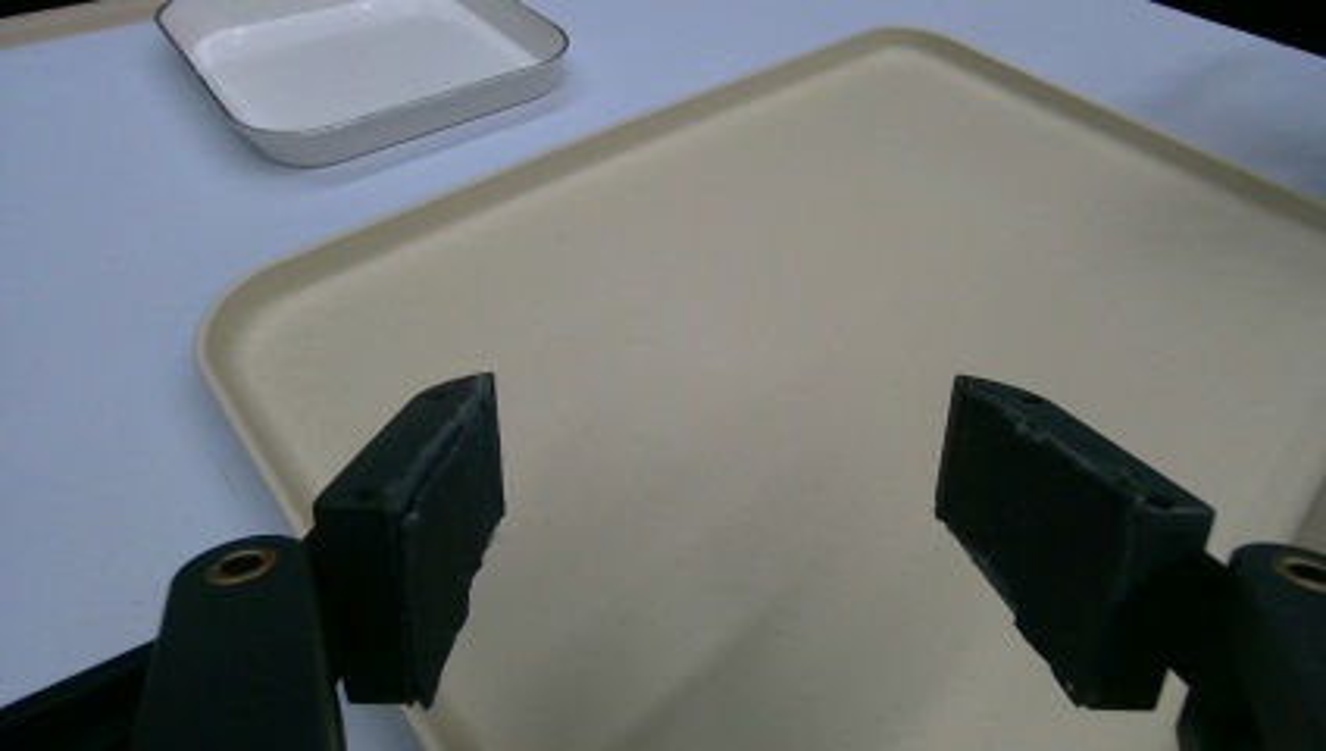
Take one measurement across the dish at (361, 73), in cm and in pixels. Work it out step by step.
Real span ≈ 16.8 cm
Opposite edges: (201, 84), (551, 84)
Span in pixels = 551 − 201 = 350 px
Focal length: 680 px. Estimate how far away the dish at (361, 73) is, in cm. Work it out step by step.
Depth = focal length × real span / span in pixels = 680 × 16.8 / 350 = 32.6 cm
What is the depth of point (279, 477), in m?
0.18
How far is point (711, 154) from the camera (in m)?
0.30
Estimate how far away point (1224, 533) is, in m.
0.19
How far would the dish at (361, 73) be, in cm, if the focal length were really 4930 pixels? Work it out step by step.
Depth = focal length × real span / span in pixels = 4930 × 16.8 / 350 = 236.6 cm
